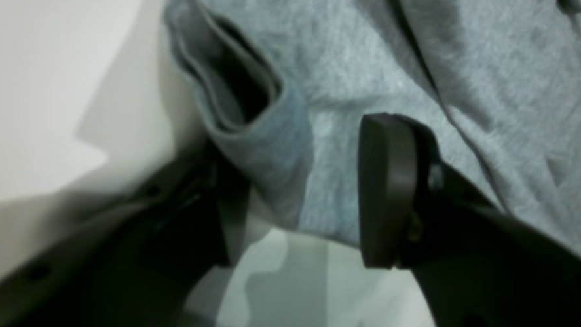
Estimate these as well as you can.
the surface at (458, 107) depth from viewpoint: 192 mm
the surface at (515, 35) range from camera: 269 mm
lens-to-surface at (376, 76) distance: 153 mm
